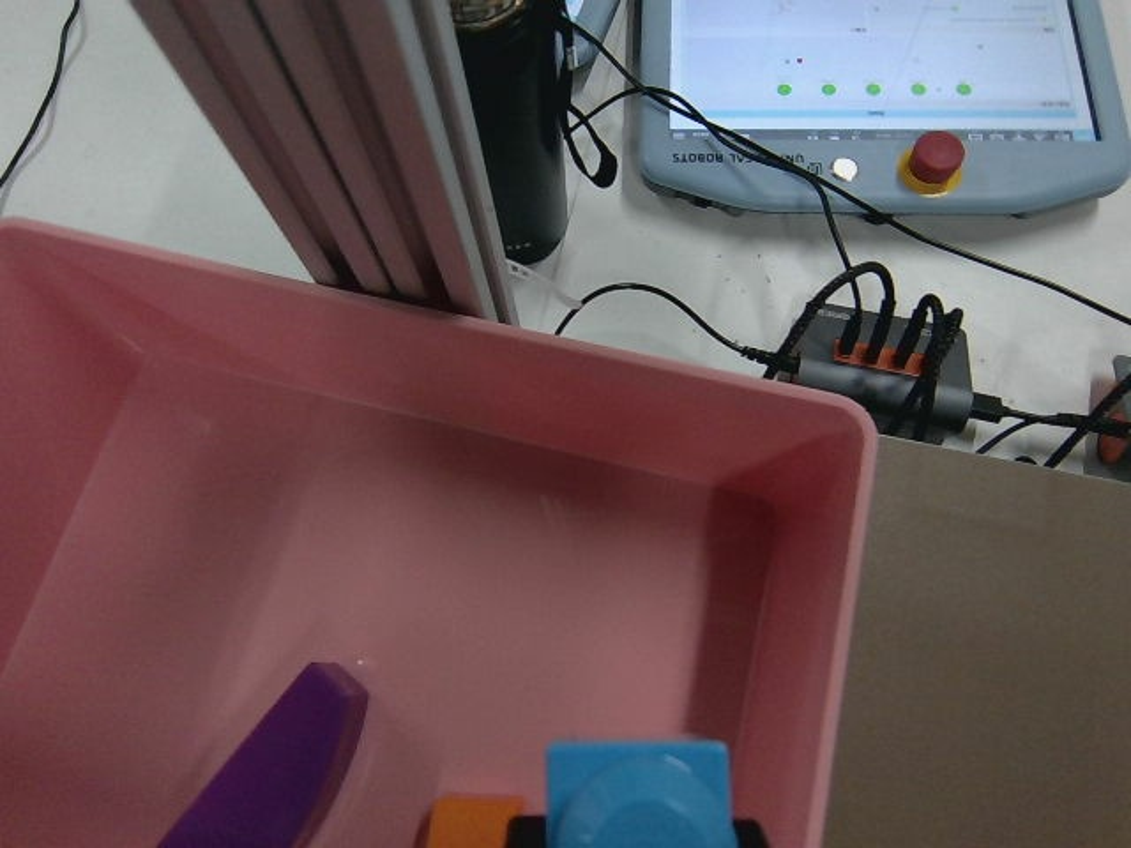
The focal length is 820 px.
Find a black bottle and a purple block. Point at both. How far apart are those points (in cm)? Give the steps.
Black bottle: at (508, 43), depth ≈ 35.5 cm
Purple block: at (269, 799), depth ≈ 29.1 cm
Gap across the image ≈ 31.0 cm
Depth gap = 35.5 - 29.1 = 6.4 cm
Total distance = √(gap across the image² + depth gap²) = √(31.0² + 6.4²) = 31.7 cm
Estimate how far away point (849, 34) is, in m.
0.54
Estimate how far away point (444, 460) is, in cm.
36.3
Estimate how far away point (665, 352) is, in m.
0.50
